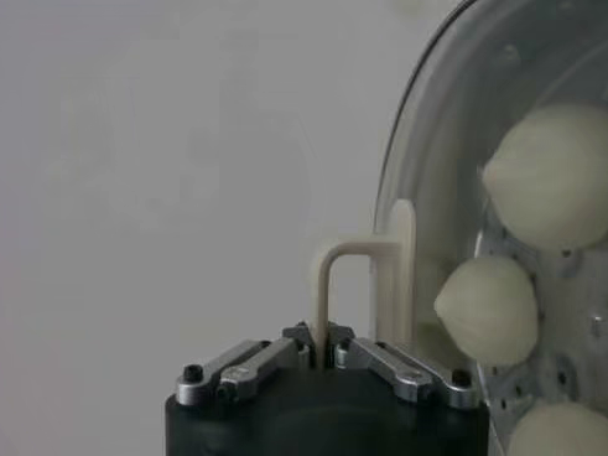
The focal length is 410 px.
Query: Need depth of the point at [164, 213] from the camera. Tell me briefly.
Result: Roughly 19.5 inches.
Query: Need depth of the point at [204, 112] from the camera. Tell me briefly.
Result: Roughly 19.5 inches.
Query: Need depth of the point at [310, 65] from the camera. Tell me briefly.
Result: Roughly 19.9 inches.
Query: Need depth of the point at [256, 175] from the camera. Tell me briefly.
Result: Roughly 19.6 inches.
Query: Need depth of the point at [62, 289] from the camera. Tell me briefly.
Result: Roughly 19.2 inches.
Query: Need depth of the point at [102, 210] from the camera. Tell me briefly.
Result: Roughly 19.3 inches.
Query: What is the distance between the camera and the point at [429, 30]? Tell me briefly.
Result: Roughly 20.4 inches.
Query: In three-dimensional space, how far apart are the point at [310, 65] and the point at [429, 30]? Tell me briefly.
Result: Approximately 6.2 inches.
